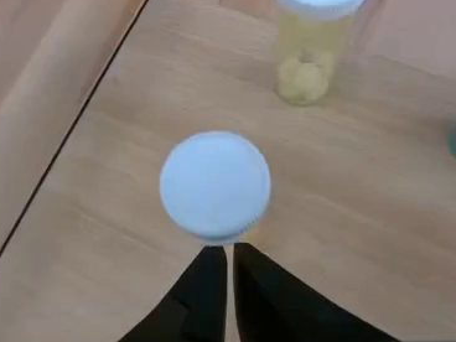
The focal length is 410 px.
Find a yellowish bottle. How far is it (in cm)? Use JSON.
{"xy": [314, 37], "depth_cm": 12.0}
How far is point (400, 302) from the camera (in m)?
0.141
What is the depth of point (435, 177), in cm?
15.0
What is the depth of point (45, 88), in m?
0.237
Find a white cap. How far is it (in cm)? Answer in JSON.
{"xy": [214, 233], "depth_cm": 9.3}
